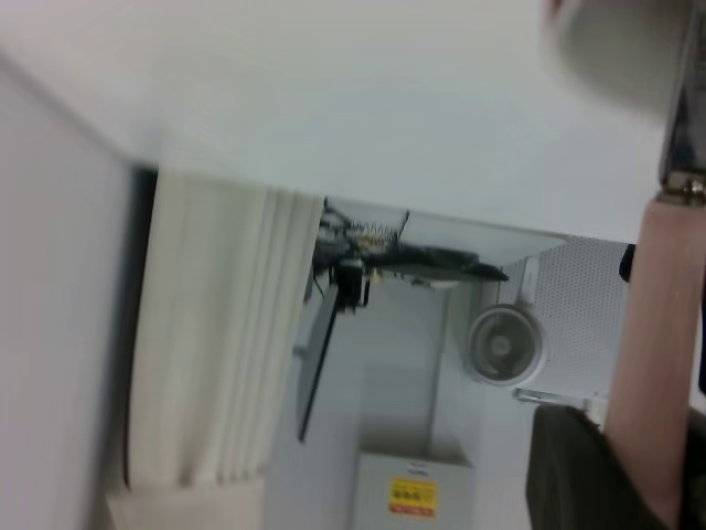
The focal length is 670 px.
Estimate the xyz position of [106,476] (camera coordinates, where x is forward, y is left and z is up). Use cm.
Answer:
(77.1, 27.4, -23.4)

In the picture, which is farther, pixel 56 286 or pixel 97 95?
pixel 56 286

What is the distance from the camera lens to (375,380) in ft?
10.034

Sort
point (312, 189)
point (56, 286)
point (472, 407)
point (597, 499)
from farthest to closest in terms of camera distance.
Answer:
point (472, 407)
point (312, 189)
point (56, 286)
point (597, 499)

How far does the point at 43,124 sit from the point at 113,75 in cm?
10.6

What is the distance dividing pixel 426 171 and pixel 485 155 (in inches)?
3.06

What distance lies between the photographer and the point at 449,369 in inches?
118.90

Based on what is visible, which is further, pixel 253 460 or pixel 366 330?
pixel 366 330

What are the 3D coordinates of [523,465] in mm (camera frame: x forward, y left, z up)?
(2988, -779, -860)

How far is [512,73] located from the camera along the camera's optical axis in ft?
1.124

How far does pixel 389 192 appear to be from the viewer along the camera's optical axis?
2.121 ft

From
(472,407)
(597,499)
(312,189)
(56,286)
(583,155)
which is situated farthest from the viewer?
(472,407)

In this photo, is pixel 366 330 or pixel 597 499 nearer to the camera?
pixel 597 499

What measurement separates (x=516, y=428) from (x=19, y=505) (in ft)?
8.810

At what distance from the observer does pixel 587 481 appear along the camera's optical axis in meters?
0.096

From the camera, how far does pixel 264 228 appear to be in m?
0.731

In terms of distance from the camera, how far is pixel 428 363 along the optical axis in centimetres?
304.5

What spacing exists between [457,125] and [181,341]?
0.411m

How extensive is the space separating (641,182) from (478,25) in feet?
0.776

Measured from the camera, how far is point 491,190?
569 millimetres

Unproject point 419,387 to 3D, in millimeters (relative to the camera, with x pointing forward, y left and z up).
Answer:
(3050, -330, -527)

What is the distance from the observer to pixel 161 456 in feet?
2.371

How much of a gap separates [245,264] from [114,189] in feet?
0.498
